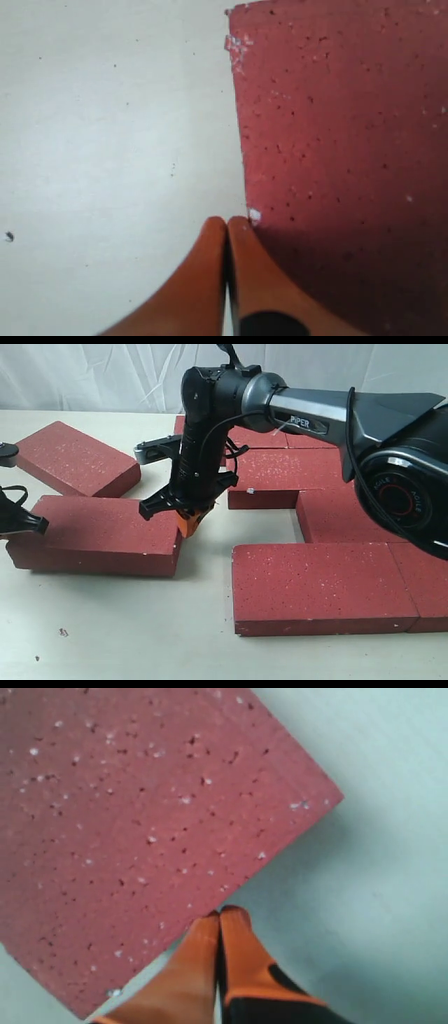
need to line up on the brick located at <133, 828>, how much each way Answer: left by 1.0 in, up by 1.5 in
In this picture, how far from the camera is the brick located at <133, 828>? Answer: 4.1 in
